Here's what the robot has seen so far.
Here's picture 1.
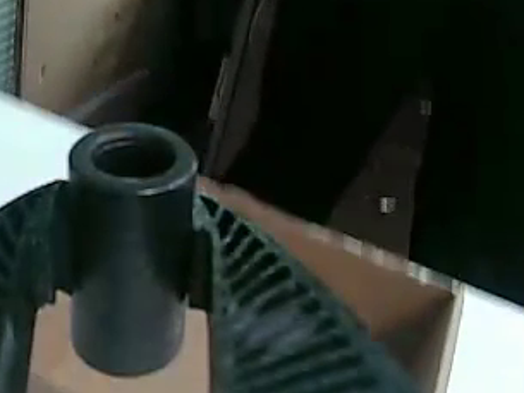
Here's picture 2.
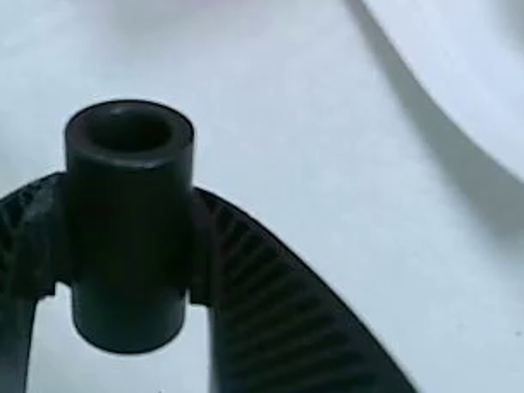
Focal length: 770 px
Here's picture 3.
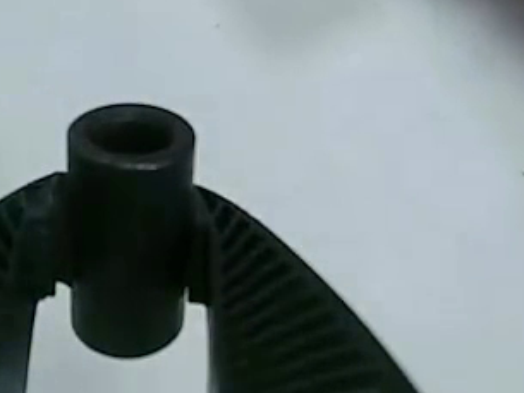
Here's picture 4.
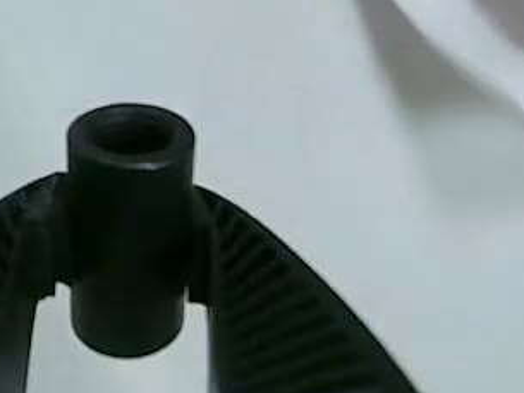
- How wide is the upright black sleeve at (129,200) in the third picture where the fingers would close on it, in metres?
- 0.022 m
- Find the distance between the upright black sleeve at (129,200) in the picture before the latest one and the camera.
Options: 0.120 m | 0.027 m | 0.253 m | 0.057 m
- 0.120 m
